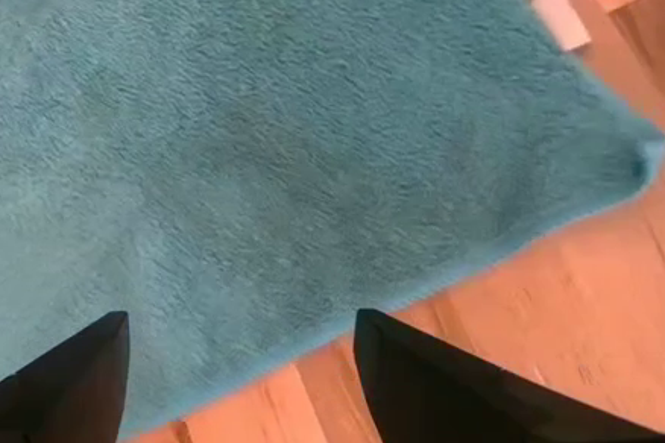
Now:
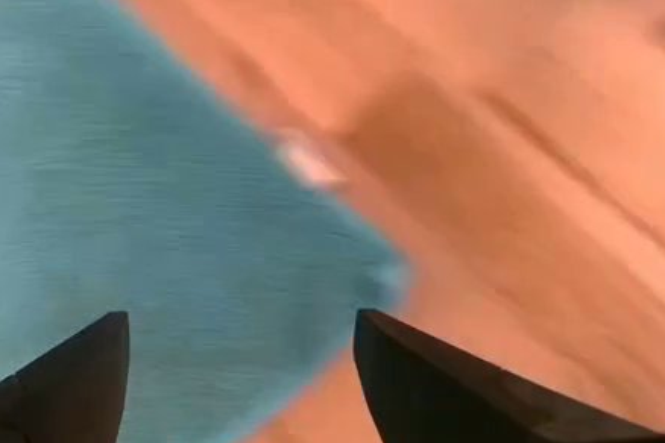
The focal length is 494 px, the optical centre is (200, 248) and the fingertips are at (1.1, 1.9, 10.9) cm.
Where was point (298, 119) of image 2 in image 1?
out of view
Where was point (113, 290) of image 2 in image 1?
[294, 124]
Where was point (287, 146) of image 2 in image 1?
out of view
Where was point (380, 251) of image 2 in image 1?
[625, 124]
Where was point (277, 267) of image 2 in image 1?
[491, 125]
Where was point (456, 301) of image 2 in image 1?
out of view
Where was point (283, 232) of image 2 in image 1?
[505, 88]
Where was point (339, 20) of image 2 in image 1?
out of view
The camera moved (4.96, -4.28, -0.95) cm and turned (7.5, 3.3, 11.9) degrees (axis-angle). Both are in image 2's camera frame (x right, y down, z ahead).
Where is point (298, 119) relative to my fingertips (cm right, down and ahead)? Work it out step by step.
Same point in image 1: out of view, so can't triangulate
Depth ≈ 18.5 cm
Right of the camera = (x - centre x) × depth / focal length = (298 - 200) × 18.5 / 494 = 3.7 cm
Down from the camera = (y - centre y) × depth / focal length = (119 - 248) × 18.5 / 494 = -4.8 cm
From the fingertips = (right, down, depth) - fingertips = (3.7, -4.8, 18.5) - (1.1, 1.9, 10.9) = (2.6, -6.7, 7.6) cm
Between the fingers? no
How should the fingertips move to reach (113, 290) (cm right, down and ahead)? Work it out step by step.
Same point in image 1: (294, 124)
Lens distortion: small
Corrected for the turn = (294, 124) rotated by (-7.5, -3.3, -11.9) degrees = (243, 178)
Shift in x = 243 - 113 = 130 px
Pixels from centre = 243 - 200 = 43 px
Depth = (focal length × move right - pixels from centre × move ahead) / shift = (494 × 4.96 - 43 × (-0.95)) / 130 = (2450.24 - (-40.85)) / 130 = 2491.09 / 130 = 19.2 cm
Right of the camera = (x - centre x) × depth / focal length = (113 - 200) × 19.2 / 494 = -3.4 cm
Down from the camera = (y - centre y) × depth / focal length = (290 - 248) × 19.2 / 494 = 1.6 cm
From the fingertips = (right, down, depth) - fingertips = (-3.4, 1.6, 19.2) - (1.1, 1.9, 10.9) = (-4.5, -0.3, 8.3) cm
Between the fingers? no
